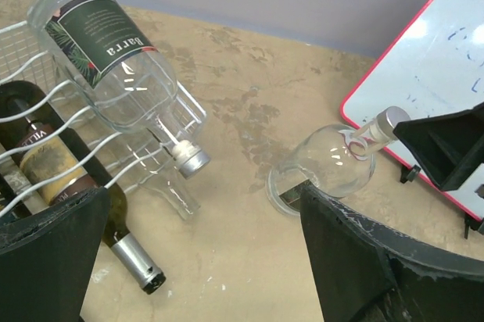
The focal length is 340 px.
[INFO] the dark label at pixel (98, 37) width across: 0.074 metres
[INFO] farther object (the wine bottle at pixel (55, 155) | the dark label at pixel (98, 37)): the wine bottle
